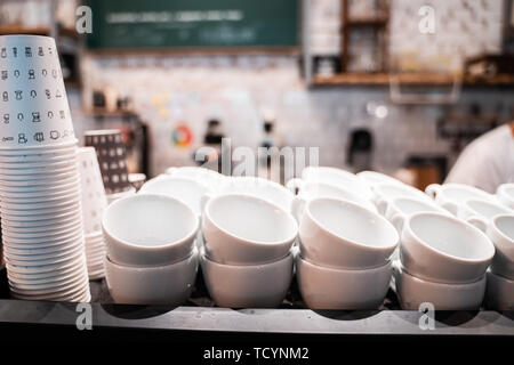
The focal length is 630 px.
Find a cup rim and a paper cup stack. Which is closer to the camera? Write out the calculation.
Cup rim: pixel (143, 246), depth ≈ 59.1 cm
Paper cup stack: pixel (93, 210), depth ≈ 73.4 cm
Comparison: 59.1 < 73.4
Closer: cup rim
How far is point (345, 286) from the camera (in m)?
0.609
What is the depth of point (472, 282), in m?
0.609
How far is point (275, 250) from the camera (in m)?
0.602
